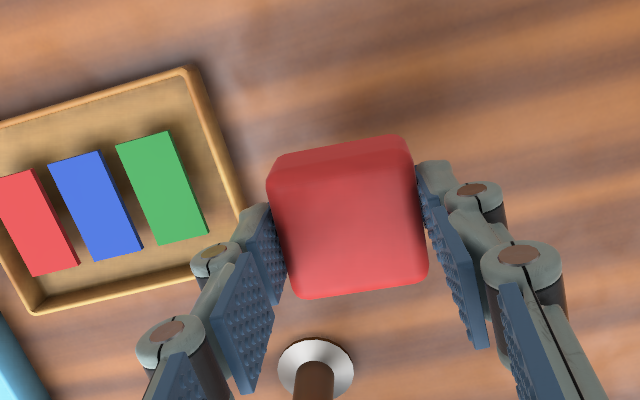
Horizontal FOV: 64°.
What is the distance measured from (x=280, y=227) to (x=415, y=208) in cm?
4.5

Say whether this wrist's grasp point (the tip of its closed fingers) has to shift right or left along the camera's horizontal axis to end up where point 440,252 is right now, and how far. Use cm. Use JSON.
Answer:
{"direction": "right", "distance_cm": 2.4}

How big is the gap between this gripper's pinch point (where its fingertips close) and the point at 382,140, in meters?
0.036

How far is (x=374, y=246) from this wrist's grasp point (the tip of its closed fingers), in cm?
0.9

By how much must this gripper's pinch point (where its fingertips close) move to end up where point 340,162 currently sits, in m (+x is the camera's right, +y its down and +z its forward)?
(-0.003, -0.025, -0.005)

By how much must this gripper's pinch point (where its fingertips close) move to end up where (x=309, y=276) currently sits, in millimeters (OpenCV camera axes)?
(-13, 14, 8)

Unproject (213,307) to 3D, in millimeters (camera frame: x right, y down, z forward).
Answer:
(-27, 28, 132)

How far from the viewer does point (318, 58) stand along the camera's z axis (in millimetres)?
234

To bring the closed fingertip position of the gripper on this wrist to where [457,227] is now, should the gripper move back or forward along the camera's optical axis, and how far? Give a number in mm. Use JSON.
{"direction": "back", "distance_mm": 41}

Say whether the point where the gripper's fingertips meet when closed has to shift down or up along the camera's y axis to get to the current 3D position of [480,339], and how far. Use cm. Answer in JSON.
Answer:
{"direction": "down", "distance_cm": 2.0}

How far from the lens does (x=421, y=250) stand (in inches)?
6.81

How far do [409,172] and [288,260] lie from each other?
0.051 metres

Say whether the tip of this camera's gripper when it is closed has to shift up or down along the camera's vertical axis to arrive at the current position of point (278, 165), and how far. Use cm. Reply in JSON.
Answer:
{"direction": "up", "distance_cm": 2.4}

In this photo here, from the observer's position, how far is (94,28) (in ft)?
0.772

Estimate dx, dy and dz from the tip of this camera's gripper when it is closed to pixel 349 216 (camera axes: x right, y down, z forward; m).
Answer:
(0.000, -0.007, -0.001)

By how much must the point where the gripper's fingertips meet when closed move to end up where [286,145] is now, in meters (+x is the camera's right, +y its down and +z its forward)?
(-0.026, -0.039, 0.080)

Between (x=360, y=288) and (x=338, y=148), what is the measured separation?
0.162 ft

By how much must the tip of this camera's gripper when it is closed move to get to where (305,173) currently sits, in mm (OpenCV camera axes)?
(-14, -21, -4)

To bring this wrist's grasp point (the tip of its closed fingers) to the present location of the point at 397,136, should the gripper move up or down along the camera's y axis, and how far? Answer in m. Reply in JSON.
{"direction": "up", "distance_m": 0.035}

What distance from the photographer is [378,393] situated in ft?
0.988
